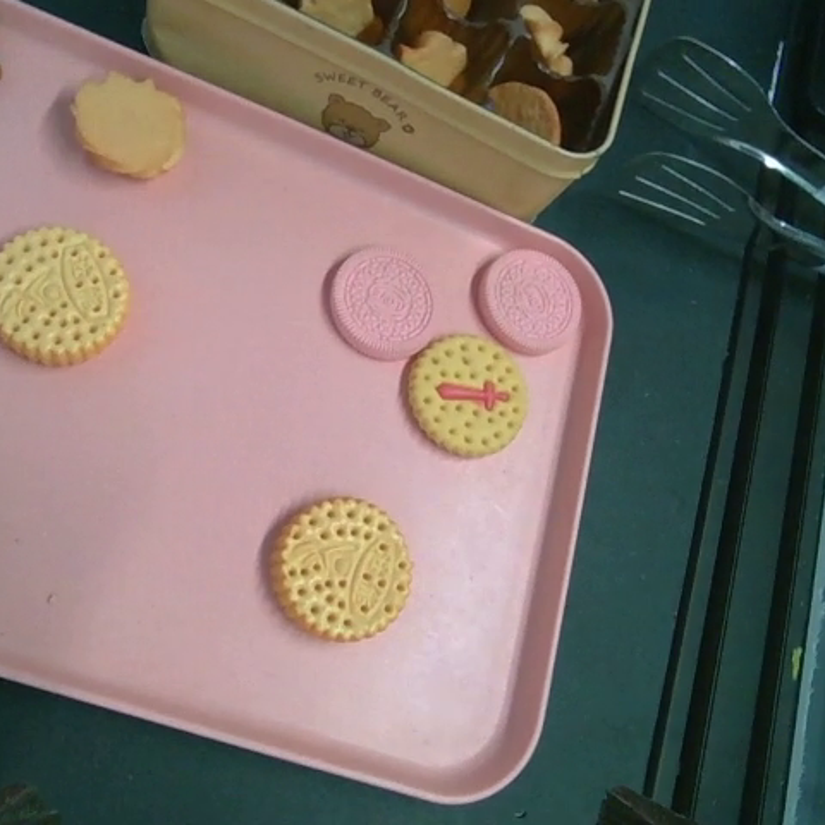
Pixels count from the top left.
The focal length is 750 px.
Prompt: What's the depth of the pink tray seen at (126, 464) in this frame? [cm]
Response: 25.1 cm or so.

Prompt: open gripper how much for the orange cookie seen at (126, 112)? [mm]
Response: Somewhere near 40 mm.

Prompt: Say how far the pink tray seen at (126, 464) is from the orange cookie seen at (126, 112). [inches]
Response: Close to 5.0 in.

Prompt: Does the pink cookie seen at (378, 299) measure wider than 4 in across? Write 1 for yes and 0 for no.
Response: 0

